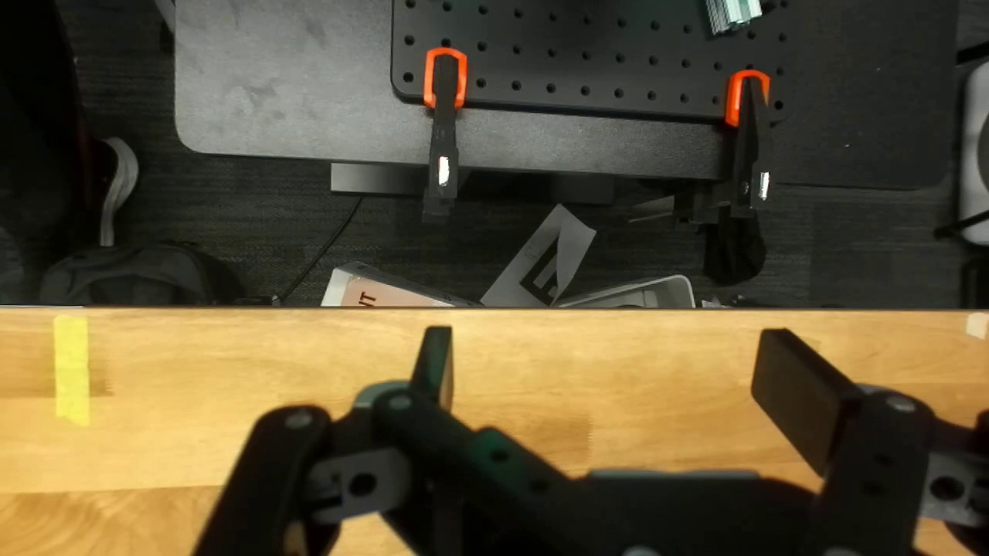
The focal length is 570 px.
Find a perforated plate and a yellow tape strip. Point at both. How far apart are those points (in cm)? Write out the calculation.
Perforated plate: at (585, 56), depth ≈ 49.3 cm
Yellow tape strip: at (70, 327), depth ≈ 45.2 cm
Gap in the image plane ≈ 47.6 cm
Depth gap = 49.3 - 45.2 = 4.1 cm
Total distance = sqrt(gap in the image plane^2 + depth gap^2) = sqrt(47.6^2 + 4.1^2) = 47.8 cm
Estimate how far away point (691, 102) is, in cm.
50.0
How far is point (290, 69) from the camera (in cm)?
46.9
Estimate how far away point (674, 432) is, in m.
0.53
